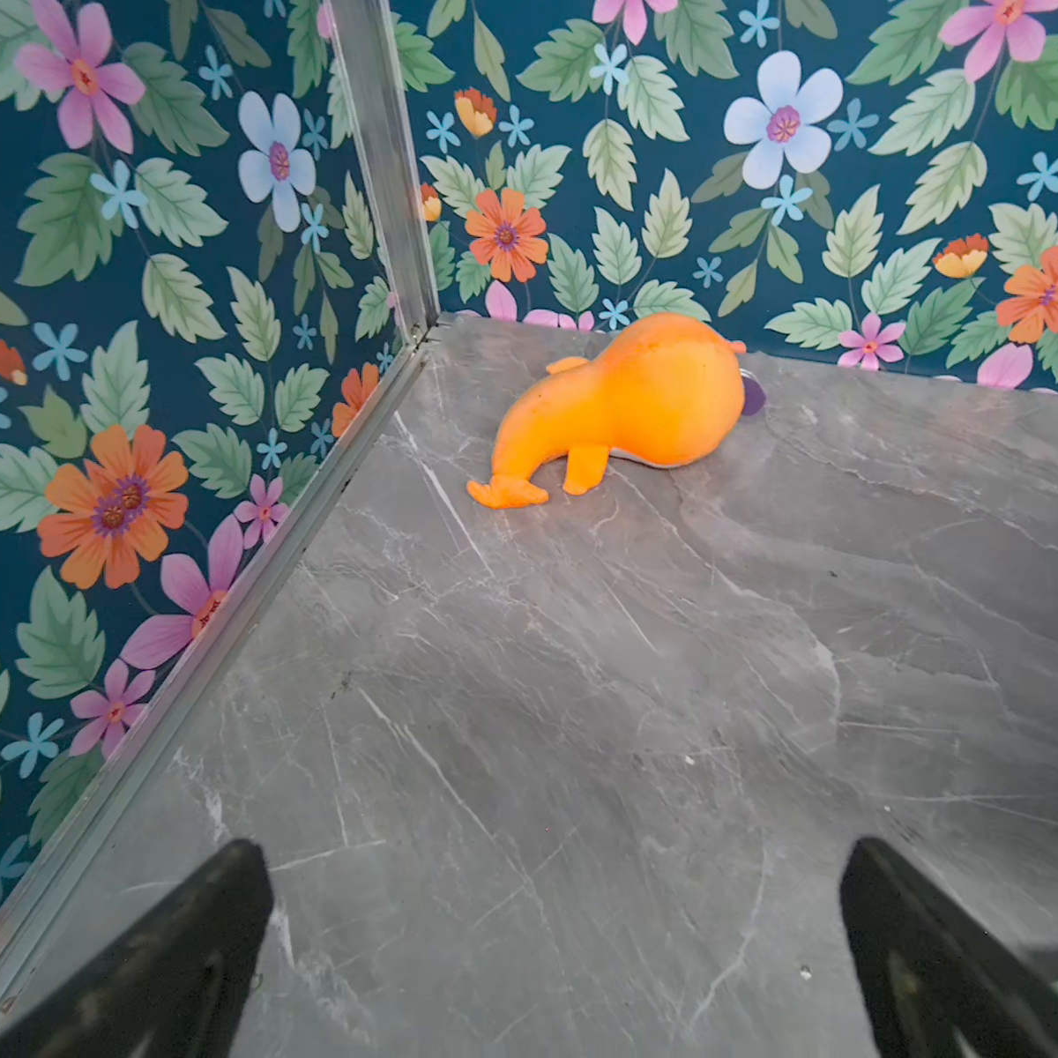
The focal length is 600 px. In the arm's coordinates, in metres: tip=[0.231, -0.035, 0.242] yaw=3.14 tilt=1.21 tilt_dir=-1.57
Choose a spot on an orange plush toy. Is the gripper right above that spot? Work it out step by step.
Orange plush toy: at (650, 402)
Spot straight below the gripper: (569, 1024)
Offset right in the image ≈ 0.060 m
Offset up in the image ≈ 0.329 m
Image right, in the arm's axes = (cos(yaw), sin(yaw)) = (cos(3.14), sin(3.14)) = (-1.000, 0.002)
Image up, in the arm's axes = (-sin(yaw), cos(yaw)) = (-0.002, -1.000)
Move = offset right · image right + offset up · image up = 0.060 · (-1.000, 0.002) + 0.329 · (-0.002, -1.000) = (-0.061, -0.329) m
Target = tip + move = (0.231, -0.035) + (-0.061, -0.329) = (0.170, -0.364) m
Distance to move = √((-0.061)² + (-0.329)²) = 0.335 m
Lined up (within 0.02 m)? 0.335 ≥ 0.02, so no
